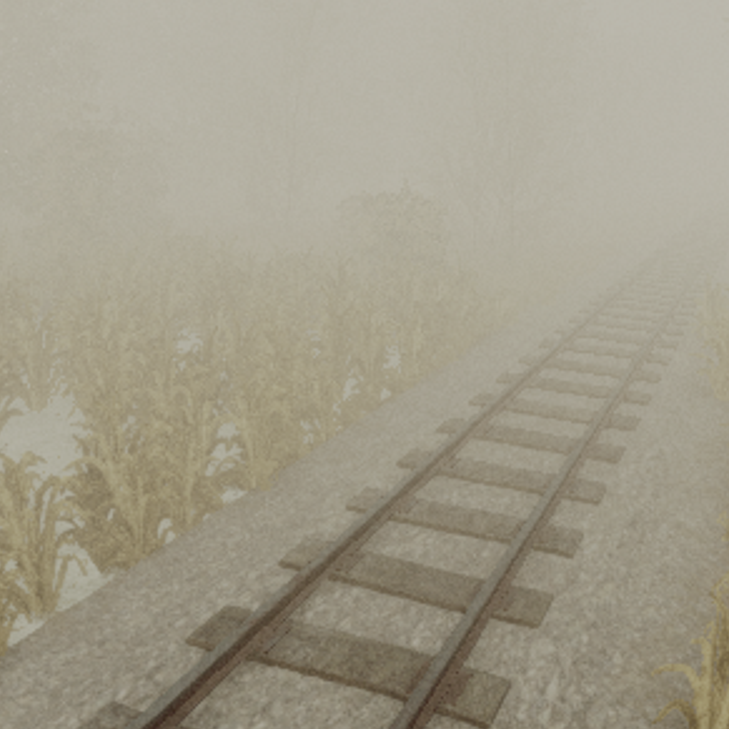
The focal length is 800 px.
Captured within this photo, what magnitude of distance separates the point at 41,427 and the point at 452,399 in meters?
6.41

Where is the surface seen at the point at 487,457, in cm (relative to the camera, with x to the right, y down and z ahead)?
(162, 114, 1033)

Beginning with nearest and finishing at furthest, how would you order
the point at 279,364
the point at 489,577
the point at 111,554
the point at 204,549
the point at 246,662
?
the point at 246,662 → the point at 489,577 → the point at 204,549 → the point at 111,554 → the point at 279,364

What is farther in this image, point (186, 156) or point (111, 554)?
point (186, 156)

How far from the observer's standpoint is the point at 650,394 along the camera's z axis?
12.4 metres

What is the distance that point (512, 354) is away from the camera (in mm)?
14941

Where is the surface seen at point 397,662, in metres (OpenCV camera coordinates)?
(0.32, 2.21, 6.56)

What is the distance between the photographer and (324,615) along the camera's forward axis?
729cm

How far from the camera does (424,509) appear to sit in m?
8.90

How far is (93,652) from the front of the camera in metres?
7.24

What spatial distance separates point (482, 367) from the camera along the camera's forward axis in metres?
14.6

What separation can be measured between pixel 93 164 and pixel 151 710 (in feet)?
68.7

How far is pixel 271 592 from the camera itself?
301 inches

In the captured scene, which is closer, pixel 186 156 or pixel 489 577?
pixel 489 577

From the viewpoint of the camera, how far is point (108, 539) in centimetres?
965

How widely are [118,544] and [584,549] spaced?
15.5 ft

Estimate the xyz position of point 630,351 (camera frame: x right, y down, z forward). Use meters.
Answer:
(5.09, -0.23, 14.78)

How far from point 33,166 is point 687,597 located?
73.3 feet

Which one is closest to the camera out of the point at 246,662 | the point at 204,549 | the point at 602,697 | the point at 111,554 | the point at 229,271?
the point at 602,697

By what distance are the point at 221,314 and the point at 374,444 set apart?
225 inches

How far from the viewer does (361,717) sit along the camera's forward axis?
6.12m

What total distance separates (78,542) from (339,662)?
14.5 feet

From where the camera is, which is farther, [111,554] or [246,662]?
[111,554]
